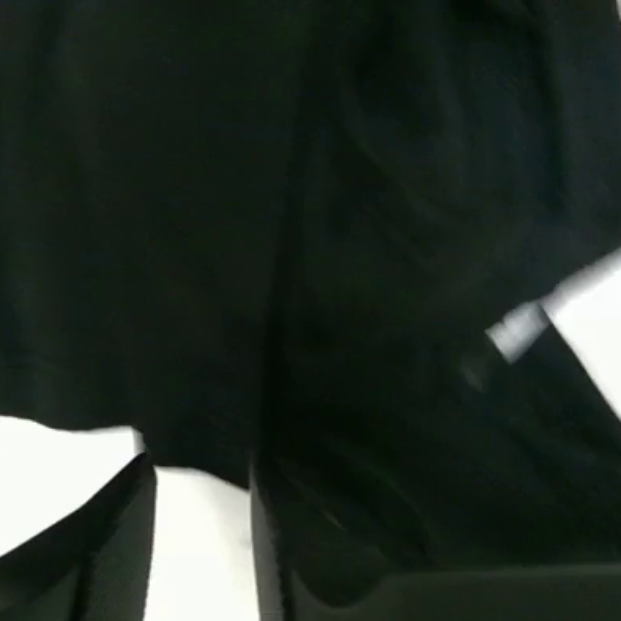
The gripper's remaining advance to be level with the black fabric at (x=49, y=211) is 3.6 inches.
The left/right displacement of the black fabric at (x=49, y=211) relative to the tool tip is 2.0 inches to the left.
